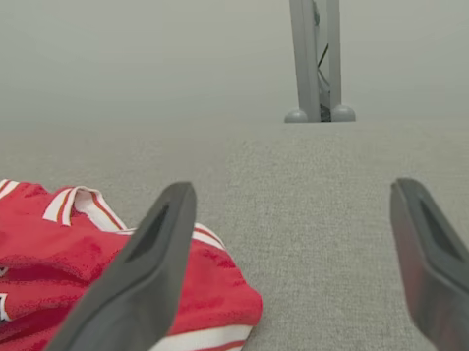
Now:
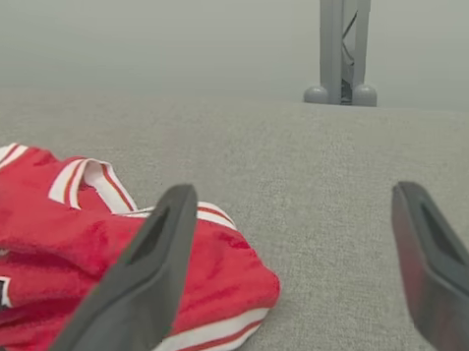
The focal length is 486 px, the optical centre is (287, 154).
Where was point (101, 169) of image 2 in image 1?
[91, 196]
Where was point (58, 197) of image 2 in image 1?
[51, 218]
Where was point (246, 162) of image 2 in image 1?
[230, 179]
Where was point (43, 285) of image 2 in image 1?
[40, 297]
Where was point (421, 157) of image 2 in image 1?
[396, 161]
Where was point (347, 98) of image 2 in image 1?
[326, 120]
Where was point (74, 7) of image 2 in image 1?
[56, 53]
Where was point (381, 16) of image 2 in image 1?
[351, 39]
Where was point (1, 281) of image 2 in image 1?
out of view
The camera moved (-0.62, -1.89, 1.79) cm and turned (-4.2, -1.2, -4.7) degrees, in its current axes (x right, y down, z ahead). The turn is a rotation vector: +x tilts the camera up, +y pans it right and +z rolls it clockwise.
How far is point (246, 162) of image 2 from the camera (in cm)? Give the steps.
In image 1: (230, 179)
Lens distortion: small
Without the rotation = (230, 179) rotated by (4.2, 1.2, 4.7) degrees = (240, 139)
Shift in y = 139 - 162 = -23 px
Pixels from centre = 139 - 154 = -15 px
Depth = (focal length * move down - pixels from centre * move ahead) / shift = (486 * (-1.89) - (-15) * 1.79) / (-23) = (-918.54 - (-26.85)) / (-23) = -891.69 / (-23) = 38.8 cm
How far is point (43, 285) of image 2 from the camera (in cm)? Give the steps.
In image 1: (40, 297)
Lens distortion: small
Without the rotation = (40, 297) rotated by (4.2, 1.2, 4.7) degrees = (48, 238)
Shift in y = 238 - 285 = -47 px
Pixels from centre = 238 - 154 = 84 px
Depth = (focal length * move down - pixels from centre * move ahead) / shift = (486 * (-1.89) - 84 * 1.79) / (-47) = (-918.54 - 150.36) / (-47) = -1068.9 / (-47) = 22.7 cm
